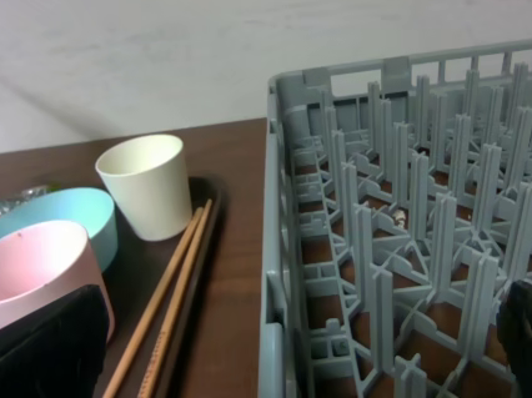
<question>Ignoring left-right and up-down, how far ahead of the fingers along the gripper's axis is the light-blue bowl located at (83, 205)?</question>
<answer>0.266m</answer>
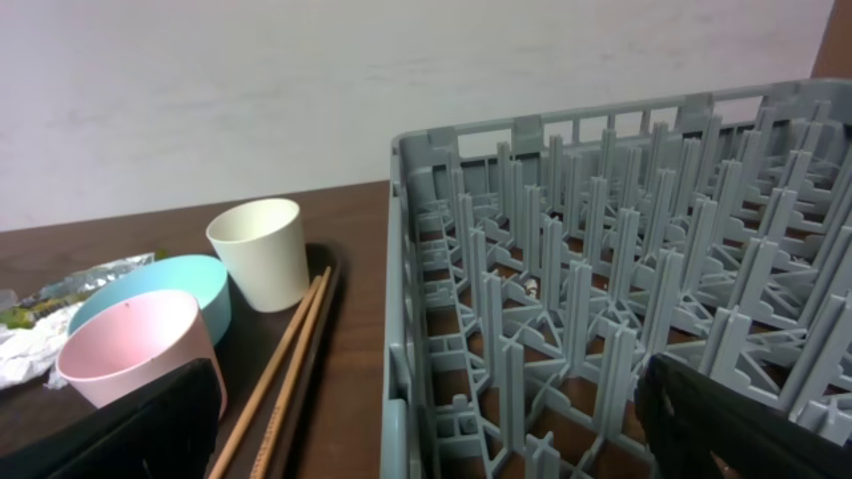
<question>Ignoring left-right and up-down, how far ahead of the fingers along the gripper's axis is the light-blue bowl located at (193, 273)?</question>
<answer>0.265m</answer>
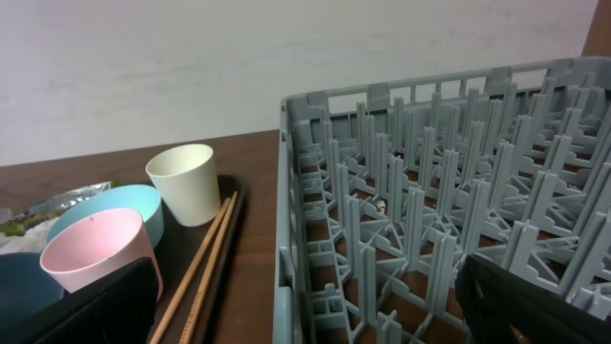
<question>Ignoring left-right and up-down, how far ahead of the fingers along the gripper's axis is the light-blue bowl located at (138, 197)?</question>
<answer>0.265m</answer>
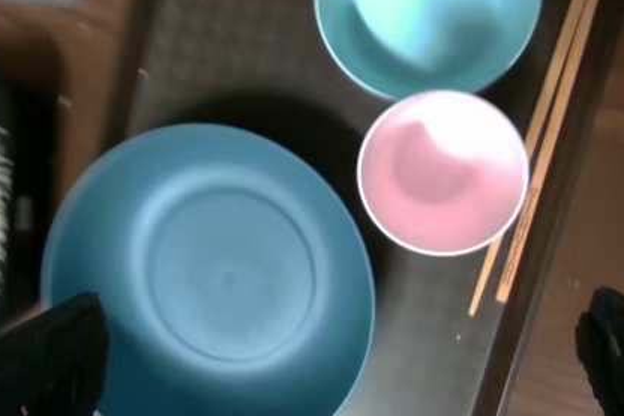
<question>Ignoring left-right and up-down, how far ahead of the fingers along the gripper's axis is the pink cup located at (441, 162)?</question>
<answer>0.149m</answer>
